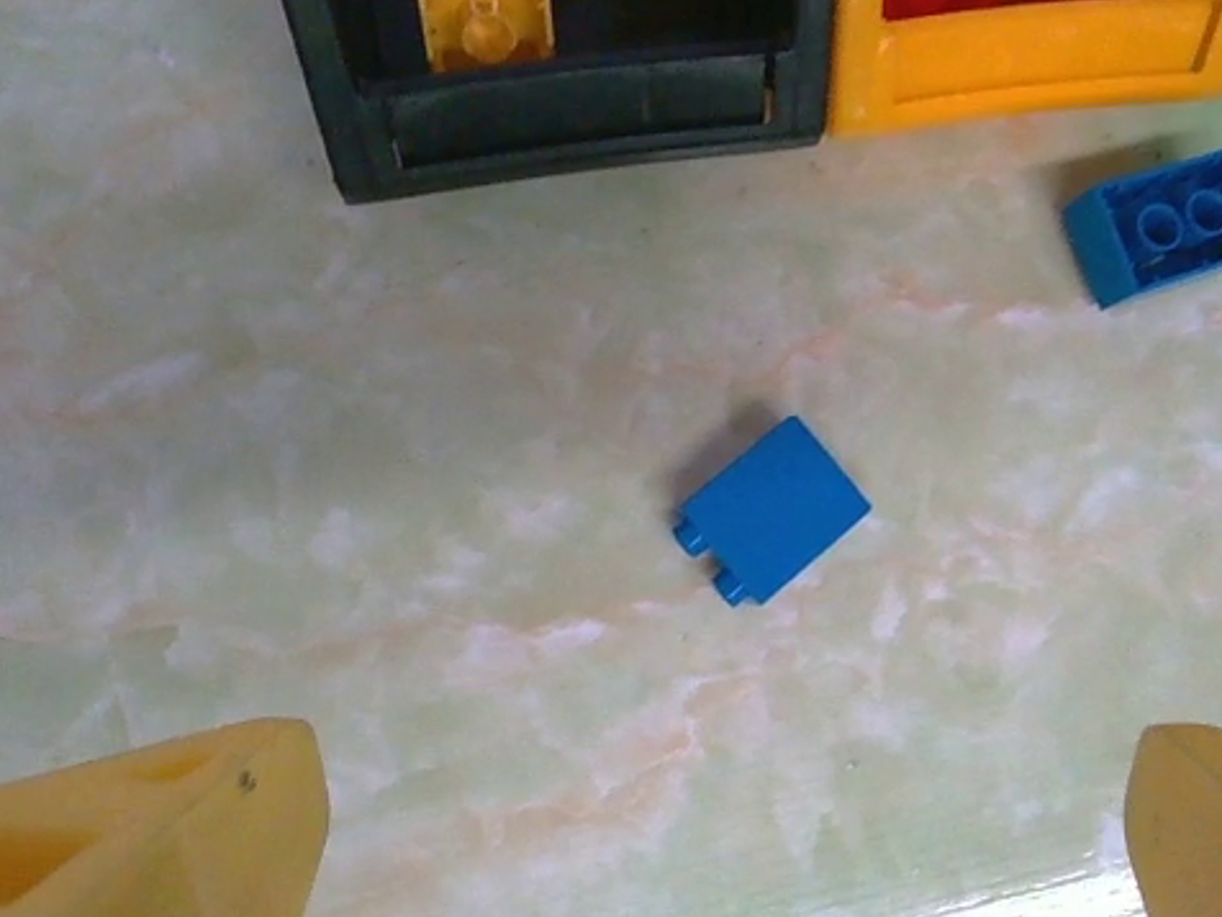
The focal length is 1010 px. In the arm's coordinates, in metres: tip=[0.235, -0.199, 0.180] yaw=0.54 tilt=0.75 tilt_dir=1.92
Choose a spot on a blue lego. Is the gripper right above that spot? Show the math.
Blue lego: pixel (771, 509)
Going straight down, the gripper lands at: (613, 654)
Offset right in the picture ≈ 0.037 m
Offset up in the picture ≈ 0.036 m
Picture right, in the arm's axes = (cos(yaw), sin(yaw)) = (cos(0.54), sin(0.54)) = (0.858, 0.514)
Picture up, in the arm's axes = (-sin(yaw), cos(yaw)) = (-0.514, 0.858)
Move = offset right · picture right + offset up · picture up = 0.037 · (0.858, 0.514) + 0.036 · (-0.514, 0.858) = (0.013, 0.050) m
Target = tip + move = (0.235, -0.199) + (0.013, 0.050) = (0.248, -0.149) m
Length of the move = √(0.013² + 0.050²) = 0.052 m
Lined up (within 0.02 m)? 0.052 ≥ 0.02, so no
